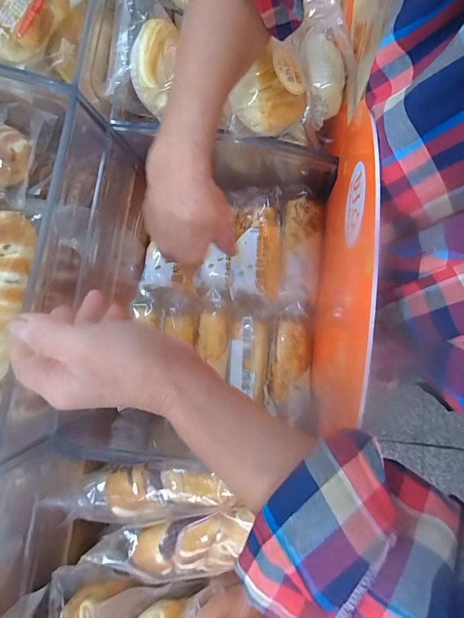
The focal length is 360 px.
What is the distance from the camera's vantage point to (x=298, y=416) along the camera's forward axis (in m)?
0.436

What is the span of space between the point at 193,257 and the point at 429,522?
0.231 m

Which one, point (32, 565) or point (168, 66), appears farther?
point (32, 565)

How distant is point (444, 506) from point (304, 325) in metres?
0.255

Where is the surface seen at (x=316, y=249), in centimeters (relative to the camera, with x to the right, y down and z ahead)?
(9.9, -7.5, 40.8)

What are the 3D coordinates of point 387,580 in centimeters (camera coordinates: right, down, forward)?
(7.5, 12.3, 19.1)

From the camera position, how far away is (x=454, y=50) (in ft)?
0.508

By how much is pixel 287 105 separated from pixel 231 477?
12.70 inches

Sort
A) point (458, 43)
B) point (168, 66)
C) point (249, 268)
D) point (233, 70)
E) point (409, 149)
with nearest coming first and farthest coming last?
point (458, 43) → point (409, 149) → point (233, 70) → point (168, 66) → point (249, 268)

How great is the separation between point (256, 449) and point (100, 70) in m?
0.377

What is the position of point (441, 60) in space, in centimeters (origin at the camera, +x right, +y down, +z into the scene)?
(11.1, -13.2, 16.2)

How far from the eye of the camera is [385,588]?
0.627 ft

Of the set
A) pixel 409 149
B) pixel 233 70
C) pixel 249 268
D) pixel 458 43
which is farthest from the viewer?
pixel 249 268

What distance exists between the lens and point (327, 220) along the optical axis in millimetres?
412

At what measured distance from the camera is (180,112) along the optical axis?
240 mm

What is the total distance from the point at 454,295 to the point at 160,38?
1.191ft

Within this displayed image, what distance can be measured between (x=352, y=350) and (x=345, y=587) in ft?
0.810

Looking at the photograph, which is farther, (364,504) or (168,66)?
(168,66)

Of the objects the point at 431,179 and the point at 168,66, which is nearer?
the point at 431,179

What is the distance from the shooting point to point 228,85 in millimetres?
261

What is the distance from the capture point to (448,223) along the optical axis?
19.3cm

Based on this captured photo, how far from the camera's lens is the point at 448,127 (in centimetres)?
18.3

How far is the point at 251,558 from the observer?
0.215m
